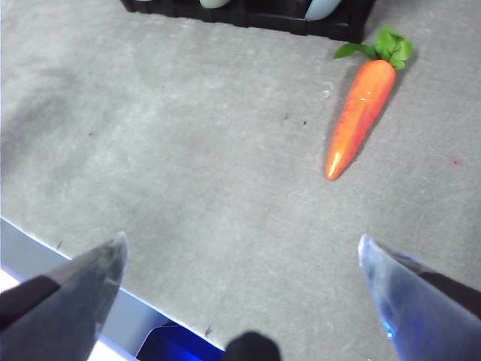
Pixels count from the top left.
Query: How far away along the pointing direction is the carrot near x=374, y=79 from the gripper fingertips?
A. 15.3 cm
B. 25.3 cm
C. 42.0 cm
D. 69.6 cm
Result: B
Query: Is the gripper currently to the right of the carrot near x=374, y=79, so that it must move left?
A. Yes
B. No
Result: B
